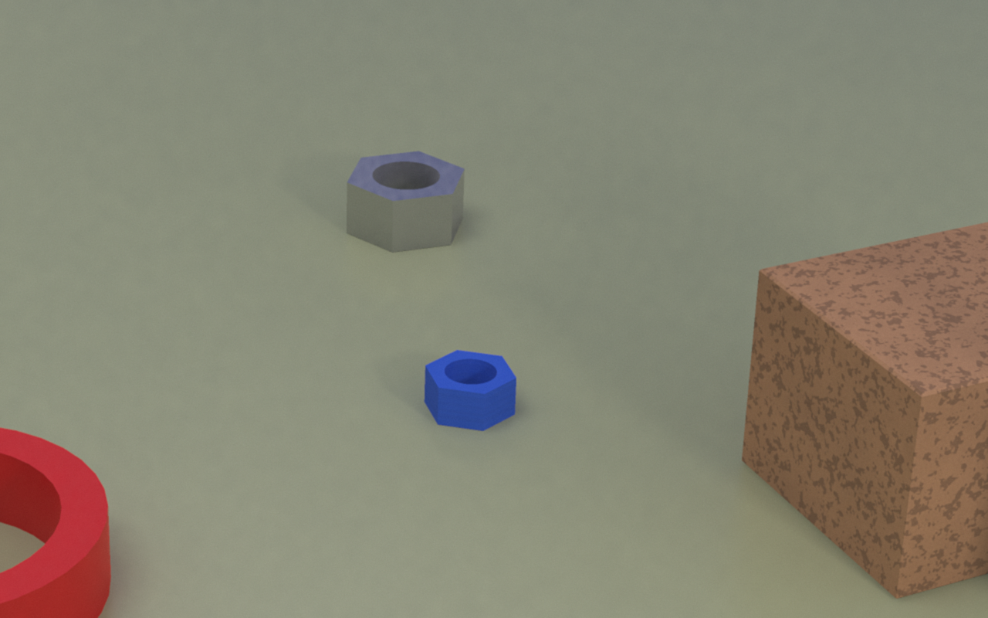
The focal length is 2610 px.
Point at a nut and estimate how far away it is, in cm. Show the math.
Position in the image: (470, 390)
Edge pixels: (425, 387), (515, 393)
Size in the image = √((515 - 425)² + (393 - 387)²) = 90 px
Real size ≈ 2.9 cm
Depth = focal length · real size / size in the image = 2610 · 2.9 / 90 = 84.1 cm
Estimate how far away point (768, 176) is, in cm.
99.7
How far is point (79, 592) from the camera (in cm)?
70.5
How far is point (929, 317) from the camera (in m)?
0.751
